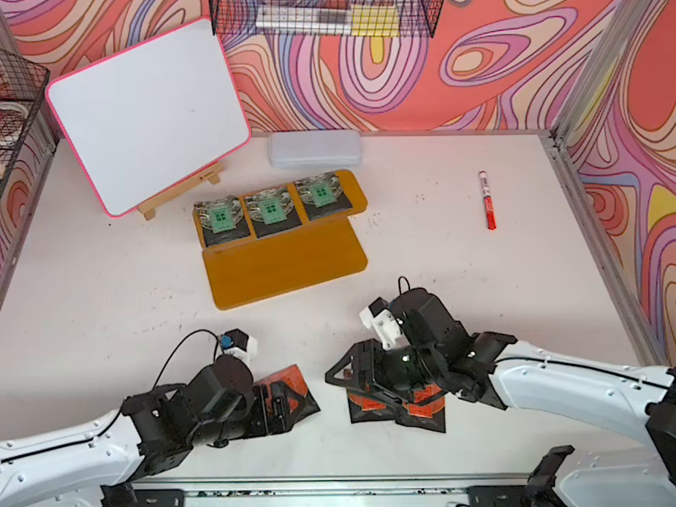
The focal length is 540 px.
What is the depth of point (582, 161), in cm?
119.9
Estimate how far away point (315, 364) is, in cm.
89.2
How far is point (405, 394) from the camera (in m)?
0.769
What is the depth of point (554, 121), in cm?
124.6
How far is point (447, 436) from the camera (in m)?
0.827
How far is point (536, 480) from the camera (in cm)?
66.6
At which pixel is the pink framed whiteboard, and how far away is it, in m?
(182, 111), 1.045 m
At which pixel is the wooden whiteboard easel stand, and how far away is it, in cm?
(147, 209), 103.7 cm
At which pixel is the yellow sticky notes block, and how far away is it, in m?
(372, 15), 0.922 m
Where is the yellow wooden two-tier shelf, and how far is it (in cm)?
(255, 260), 101.6 cm
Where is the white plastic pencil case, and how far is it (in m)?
(289, 149), 1.201 m
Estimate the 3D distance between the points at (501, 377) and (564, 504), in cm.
19.0
